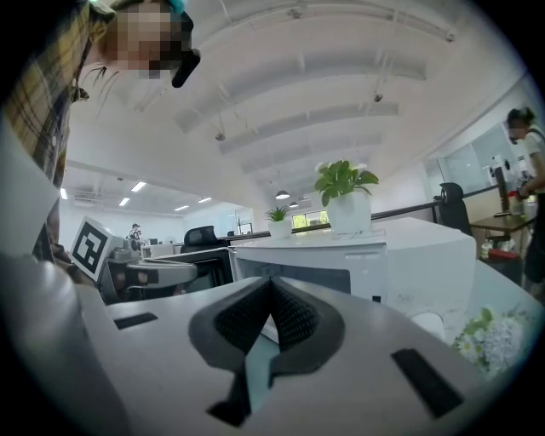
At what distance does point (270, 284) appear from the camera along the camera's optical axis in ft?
0.326

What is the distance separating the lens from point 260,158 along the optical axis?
426.3cm

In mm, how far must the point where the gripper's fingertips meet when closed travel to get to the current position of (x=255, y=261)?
293

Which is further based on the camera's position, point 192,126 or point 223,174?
point 223,174

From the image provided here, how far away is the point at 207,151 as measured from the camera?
3.132 metres

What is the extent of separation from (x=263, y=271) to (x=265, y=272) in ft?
0.044

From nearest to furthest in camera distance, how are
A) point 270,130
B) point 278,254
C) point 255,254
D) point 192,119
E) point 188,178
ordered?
point 278,254 → point 255,254 → point 192,119 → point 188,178 → point 270,130

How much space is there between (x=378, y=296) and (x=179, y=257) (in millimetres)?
374

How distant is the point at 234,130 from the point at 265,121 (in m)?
0.804

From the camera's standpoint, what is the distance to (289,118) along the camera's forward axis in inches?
109.90

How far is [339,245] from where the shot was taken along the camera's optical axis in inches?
5.53

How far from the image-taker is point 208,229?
110.6cm

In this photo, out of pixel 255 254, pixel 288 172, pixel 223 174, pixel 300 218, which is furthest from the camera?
pixel 300 218

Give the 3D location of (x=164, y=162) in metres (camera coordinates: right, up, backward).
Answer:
(-2.279, 1.119, -2.110)

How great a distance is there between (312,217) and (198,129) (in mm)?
5936

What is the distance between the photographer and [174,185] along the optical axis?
244.5 cm

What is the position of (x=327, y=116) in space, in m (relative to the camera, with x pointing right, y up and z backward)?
(1.405, 2.559, -2.675)

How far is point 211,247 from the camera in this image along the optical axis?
1034mm

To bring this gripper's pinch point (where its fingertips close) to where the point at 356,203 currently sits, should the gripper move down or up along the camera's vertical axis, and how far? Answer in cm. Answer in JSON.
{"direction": "up", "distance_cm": 7.3}

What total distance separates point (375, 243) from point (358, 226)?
0.285ft

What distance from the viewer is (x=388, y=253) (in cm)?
9.9

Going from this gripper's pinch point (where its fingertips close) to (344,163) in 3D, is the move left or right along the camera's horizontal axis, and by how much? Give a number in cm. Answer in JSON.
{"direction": "right", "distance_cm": 12.6}

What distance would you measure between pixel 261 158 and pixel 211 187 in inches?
77.20

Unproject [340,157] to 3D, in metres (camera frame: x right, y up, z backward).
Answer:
(2.535, 2.164, -4.277)

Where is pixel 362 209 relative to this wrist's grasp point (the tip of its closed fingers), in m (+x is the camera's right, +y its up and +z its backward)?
(0.158, 0.064, -0.085)

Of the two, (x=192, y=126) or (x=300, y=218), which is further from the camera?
(x=300, y=218)

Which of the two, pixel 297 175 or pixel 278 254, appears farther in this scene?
pixel 297 175
